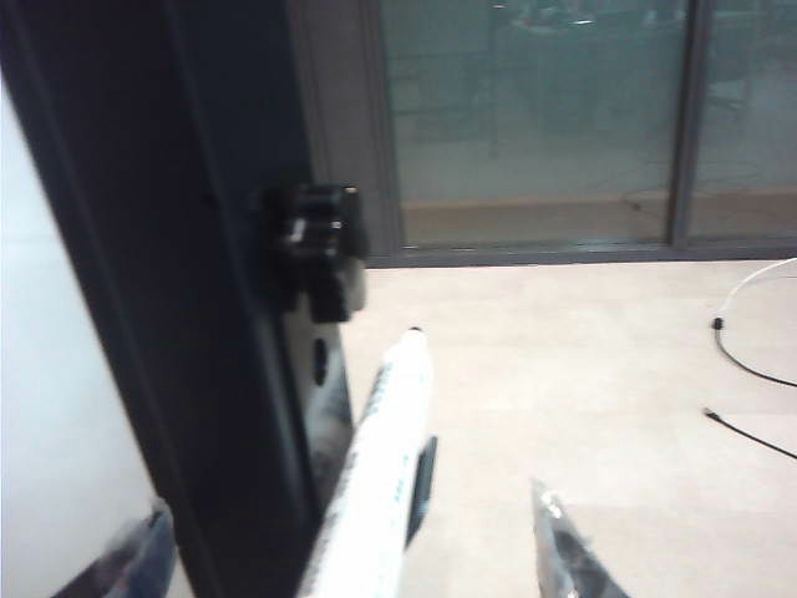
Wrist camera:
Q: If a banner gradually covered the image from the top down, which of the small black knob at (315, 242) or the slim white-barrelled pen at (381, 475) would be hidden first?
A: the small black knob
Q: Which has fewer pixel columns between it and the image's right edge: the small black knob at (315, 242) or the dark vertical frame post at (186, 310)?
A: the small black knob
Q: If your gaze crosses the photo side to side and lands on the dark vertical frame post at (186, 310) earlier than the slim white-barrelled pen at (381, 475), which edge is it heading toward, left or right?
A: right
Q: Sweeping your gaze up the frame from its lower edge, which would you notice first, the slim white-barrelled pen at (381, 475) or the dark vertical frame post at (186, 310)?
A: the slim white-barrelled pen
